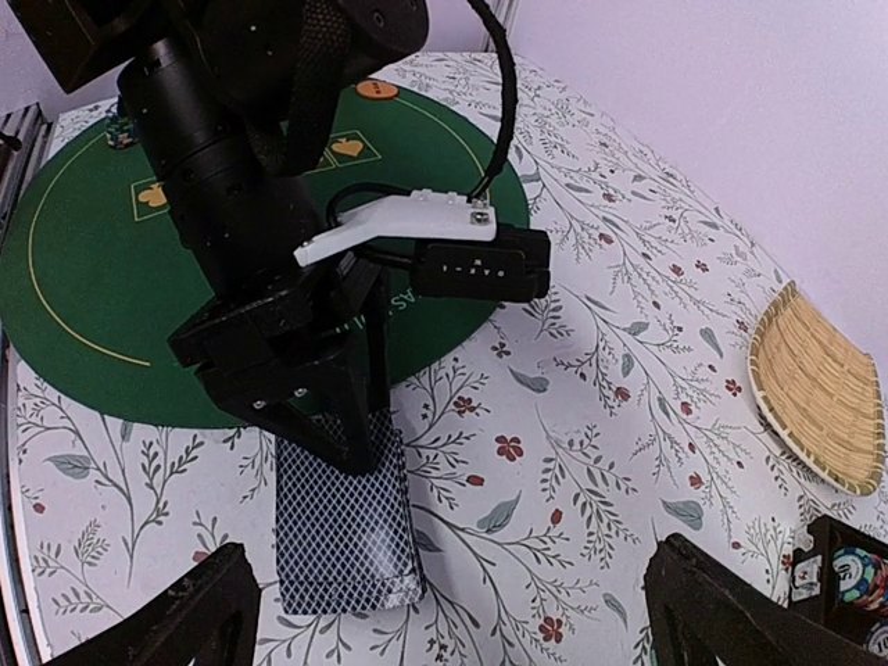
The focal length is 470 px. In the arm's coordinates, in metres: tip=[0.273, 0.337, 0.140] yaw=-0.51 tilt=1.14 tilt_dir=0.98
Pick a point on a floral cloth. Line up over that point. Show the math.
Floral cloth: at (590, 429)
Going straight down, the gripper lands at: (401, 619)
Gap right in the image ≈ 0.111 m
Gap up in the image ≈ 0.110 m
Image right, in the arm's axes = (cos(yaw), sin(yaw)) = (cos(-0.51), sin(-0.51)) = (0.873, -0.488)
Image up, in the arm's axes = (-sin(yaw), cos(yaw)) = (0.488, 0.873)
Move = gap right × image right + gap up × image up = 0.111 × (0.873, -0.488) + 0.110 × (0.488, 0.873) = (0.151, 0.042) m
Goal = tip + move = (0.273, 0.337) + (0.151, 0.042) = (0.424, 0.379) m
Distance to move = √(0.151² + 0.042²) = 0.157 m
Lined up to begin with (within 0.02 m)? 0.157 ≥ 0.02, so no
